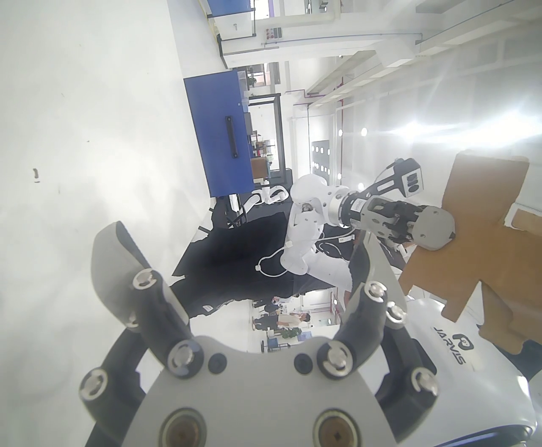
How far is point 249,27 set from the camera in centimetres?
459.7

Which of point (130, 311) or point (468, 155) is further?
point (468, 155)

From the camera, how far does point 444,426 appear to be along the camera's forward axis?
26.8 cm

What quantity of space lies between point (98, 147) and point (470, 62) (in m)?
6.461

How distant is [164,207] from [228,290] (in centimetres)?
64.7

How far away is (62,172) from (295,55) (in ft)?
22.206

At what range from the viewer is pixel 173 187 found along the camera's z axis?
1.366 ft

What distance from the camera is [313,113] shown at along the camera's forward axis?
7010mm

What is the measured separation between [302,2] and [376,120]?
3.666m

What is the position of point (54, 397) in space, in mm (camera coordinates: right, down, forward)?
(-160, 133, 134)

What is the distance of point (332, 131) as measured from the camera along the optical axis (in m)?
7.088

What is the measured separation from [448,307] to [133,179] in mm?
443

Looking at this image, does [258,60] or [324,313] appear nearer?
[258,60]

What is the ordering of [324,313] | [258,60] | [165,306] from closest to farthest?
[165,306] → [258,60] → [324,313]

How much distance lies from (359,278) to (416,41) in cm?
698.8

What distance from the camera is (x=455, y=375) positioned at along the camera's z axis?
29.2 centimetres

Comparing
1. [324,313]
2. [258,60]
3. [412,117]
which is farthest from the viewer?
[324,313]

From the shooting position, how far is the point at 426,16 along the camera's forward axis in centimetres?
390.6

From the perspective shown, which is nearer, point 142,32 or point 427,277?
point 427,277

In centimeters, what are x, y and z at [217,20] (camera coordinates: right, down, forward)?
(-101.2, -446.1, 419.0)

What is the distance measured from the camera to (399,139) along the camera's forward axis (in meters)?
5.191

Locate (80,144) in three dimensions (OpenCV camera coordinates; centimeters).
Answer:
(-19.2, -8.3, 20.1)

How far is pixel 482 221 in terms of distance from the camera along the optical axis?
0.230 m
